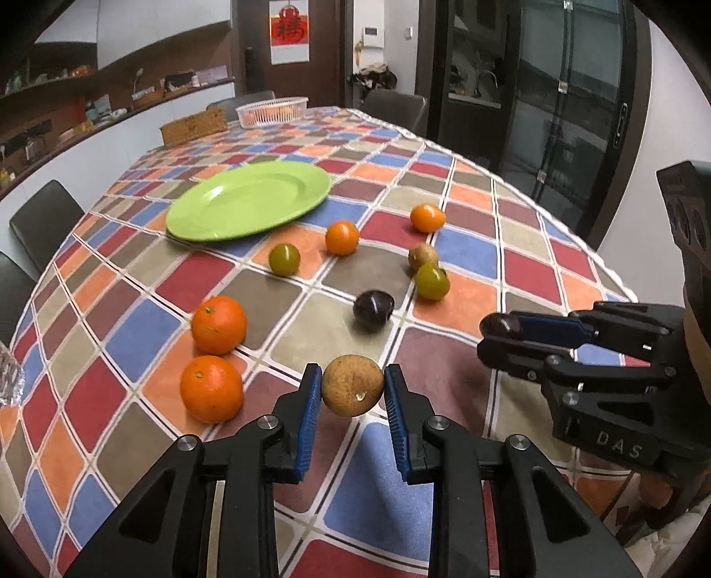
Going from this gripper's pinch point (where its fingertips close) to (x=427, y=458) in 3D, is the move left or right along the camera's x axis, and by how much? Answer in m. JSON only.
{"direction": "right", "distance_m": 0.022}

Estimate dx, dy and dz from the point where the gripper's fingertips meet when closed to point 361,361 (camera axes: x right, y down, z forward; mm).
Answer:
(4, -9, -14)

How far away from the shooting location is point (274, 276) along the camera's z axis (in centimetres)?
22.7

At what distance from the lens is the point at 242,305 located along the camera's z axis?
20.5 centimetres

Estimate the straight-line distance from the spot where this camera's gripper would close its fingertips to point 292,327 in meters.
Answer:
0.076

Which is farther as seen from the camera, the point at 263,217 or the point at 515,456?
the point at 263,217

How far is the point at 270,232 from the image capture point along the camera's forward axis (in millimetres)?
273

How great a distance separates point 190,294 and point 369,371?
184mm

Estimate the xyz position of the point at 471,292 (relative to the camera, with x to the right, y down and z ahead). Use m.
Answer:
(0.101, -0.008, 0.217)

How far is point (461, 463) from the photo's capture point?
5.9 cm

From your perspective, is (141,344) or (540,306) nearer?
(141,344)

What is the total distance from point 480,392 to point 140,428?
0.229 meters

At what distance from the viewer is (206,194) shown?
331 millimetres

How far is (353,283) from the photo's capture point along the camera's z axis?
223mm

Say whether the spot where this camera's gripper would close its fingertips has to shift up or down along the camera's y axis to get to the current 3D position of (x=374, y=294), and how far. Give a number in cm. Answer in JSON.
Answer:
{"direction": "up", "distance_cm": 4.0}

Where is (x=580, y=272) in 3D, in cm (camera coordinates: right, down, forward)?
(27.8, -3.7, 24.6)

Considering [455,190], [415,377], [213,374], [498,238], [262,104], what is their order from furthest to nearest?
1. [262,104]
2. [455,190]
3. [498,238]
4. [415,377]
5. [213,374]

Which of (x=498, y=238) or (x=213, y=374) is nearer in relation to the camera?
(x=213, y=374)

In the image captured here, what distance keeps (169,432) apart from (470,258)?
0.291m

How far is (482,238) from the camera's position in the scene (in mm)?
276

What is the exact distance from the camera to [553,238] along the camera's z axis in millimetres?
292

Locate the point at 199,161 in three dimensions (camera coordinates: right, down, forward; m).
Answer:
(-0.361, -0.332, 0.509)

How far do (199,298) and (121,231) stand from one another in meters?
0.278

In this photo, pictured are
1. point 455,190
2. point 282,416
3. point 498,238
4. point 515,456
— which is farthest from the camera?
point 455,190

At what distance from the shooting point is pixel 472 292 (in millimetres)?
217

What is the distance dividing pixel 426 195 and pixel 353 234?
17.1 cm

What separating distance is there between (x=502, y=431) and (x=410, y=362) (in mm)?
77
